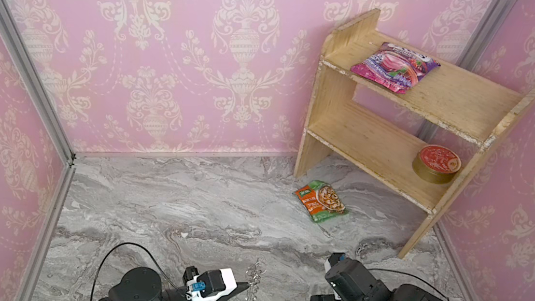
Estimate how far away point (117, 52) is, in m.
0.991
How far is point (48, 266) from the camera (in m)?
0.973
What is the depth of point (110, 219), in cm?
107.2
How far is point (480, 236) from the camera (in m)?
0.953
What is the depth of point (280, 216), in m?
1.074
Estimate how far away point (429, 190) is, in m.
0.861
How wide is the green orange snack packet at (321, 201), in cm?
12.4
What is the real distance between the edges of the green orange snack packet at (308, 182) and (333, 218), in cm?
14.4
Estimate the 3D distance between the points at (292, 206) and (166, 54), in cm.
57.1
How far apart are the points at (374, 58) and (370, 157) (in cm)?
25.9
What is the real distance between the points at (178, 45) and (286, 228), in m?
0.593
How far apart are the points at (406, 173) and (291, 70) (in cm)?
41.6
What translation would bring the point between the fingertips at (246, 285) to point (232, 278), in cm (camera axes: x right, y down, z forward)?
-2.8, -3.8, -10.1
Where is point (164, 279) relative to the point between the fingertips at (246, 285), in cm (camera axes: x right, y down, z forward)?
-12.4, -4.2, -12.0
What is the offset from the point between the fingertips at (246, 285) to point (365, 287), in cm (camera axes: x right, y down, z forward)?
19.2, -0.7, -3.5
